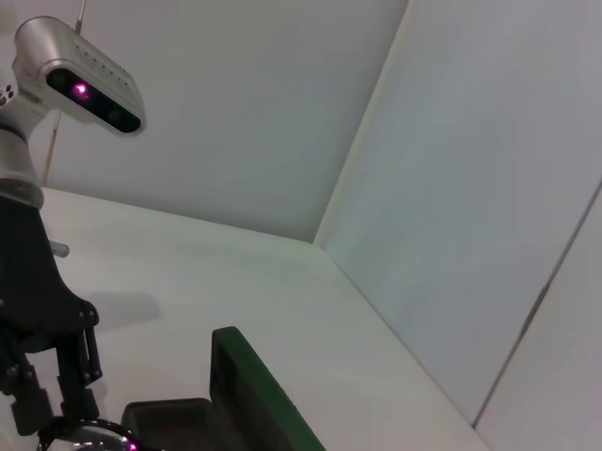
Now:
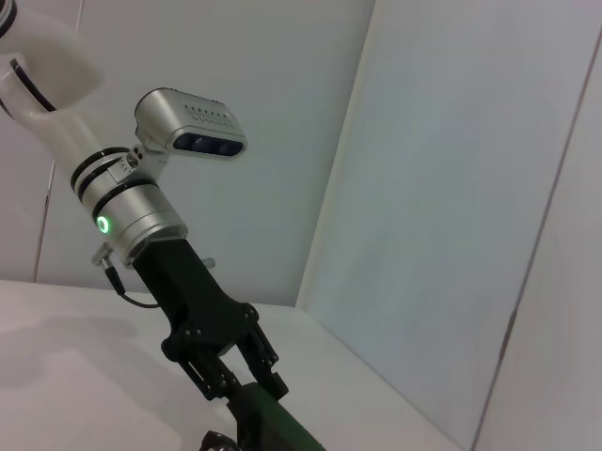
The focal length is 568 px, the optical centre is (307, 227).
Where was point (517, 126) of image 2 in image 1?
[585, 78]
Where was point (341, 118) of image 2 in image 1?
[386, 47]
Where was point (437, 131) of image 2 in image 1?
[492, 73]
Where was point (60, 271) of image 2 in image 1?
[72, 180]
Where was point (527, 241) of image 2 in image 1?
[574, 211]
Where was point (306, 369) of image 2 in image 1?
[313, 313]
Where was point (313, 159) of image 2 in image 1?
[350, 89]
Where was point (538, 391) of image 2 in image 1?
[558, 375]
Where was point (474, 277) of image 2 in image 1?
[507, 243]
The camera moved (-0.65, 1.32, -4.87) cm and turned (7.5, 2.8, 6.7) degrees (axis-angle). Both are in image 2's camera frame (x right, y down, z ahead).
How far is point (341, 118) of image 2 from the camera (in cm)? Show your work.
In image 1: (386, 47)
Lens distortion: small
Corrected for the turn = (386, 47) rotated by (-7.5, -2.8, -6.7) degrees = (339, 120)
Shift in x = 339 - 341 = -2 px, too small to triangulate
Depth by eye ≈ 87.0 cm
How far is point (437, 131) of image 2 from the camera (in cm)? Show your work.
In image 1: (492, 73)
Lens distortion: small
Corrected for the turn = (492, 73) rotated by (-7.5, -2.8, -6.7) degrees = (443, 134)
Shift in x = 443 - 437 = 6 px, too small to triangulate
Depth by eye ≈ 68.4 cm
